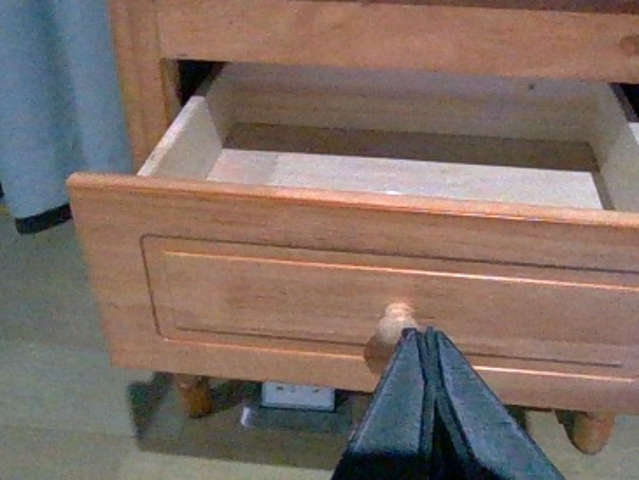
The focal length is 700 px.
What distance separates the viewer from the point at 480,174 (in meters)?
0.573

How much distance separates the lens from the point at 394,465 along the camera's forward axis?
7.2 cm

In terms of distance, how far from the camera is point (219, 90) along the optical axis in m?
0.600

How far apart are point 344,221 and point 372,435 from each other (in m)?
0.299

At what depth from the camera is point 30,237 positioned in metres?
1.071

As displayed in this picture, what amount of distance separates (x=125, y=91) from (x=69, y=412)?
0.409 metres

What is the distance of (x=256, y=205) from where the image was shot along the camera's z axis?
1.238 ft

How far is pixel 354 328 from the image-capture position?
16.51 inches

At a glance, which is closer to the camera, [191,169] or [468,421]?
[468,421]

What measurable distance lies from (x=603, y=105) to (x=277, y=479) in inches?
18.25

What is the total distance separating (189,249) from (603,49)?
0.987 feet

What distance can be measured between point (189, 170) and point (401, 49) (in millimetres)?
182

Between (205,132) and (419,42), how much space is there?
193 millimetres

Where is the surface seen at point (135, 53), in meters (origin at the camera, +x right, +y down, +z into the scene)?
(-0.134, -0.137, 0.513)

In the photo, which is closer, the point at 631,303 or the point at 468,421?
the point at 468,421

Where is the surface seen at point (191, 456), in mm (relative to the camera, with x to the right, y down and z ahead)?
(-129, 219, 726)

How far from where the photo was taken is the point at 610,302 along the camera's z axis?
381 mm

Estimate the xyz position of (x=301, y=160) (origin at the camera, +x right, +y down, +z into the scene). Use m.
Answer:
(-0.015, -0.069, 0.601)

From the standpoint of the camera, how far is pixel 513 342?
1.340 feet

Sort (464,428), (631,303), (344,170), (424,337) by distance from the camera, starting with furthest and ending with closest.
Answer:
(344,170) > (631,303) > (424,337) > (464,428)

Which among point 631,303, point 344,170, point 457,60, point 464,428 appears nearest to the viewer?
point 464,428

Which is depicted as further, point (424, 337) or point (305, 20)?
point (305, 20)

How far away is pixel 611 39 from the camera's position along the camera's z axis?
17.76 inches
